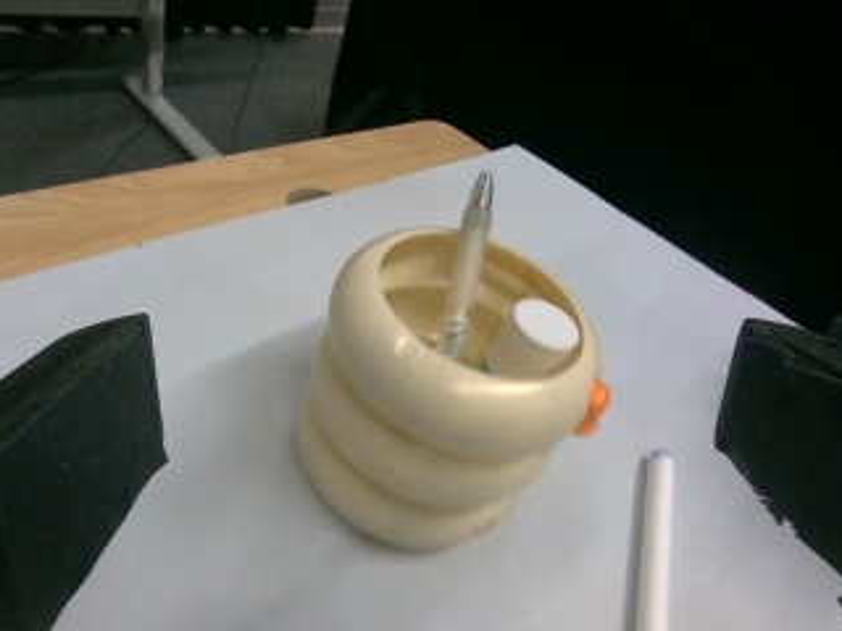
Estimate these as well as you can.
The real width of the pen holder is roughly 5.0 inches.
The white cap has a depth from the camera of 7.7 inches.
The Euclidean distance from the white cap near (538,340) to the pen holder near (427,435) measures 2.0 inches.
Measured from the camera, the pen holder is 7.1 inches away.
